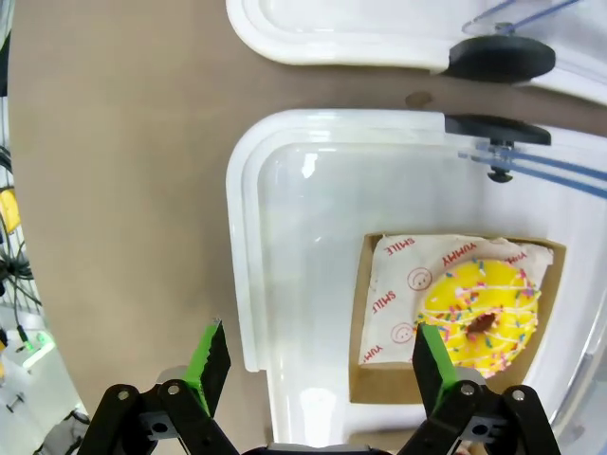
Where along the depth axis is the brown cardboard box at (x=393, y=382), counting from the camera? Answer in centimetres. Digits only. 24.9
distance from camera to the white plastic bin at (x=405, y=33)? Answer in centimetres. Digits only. 17.0
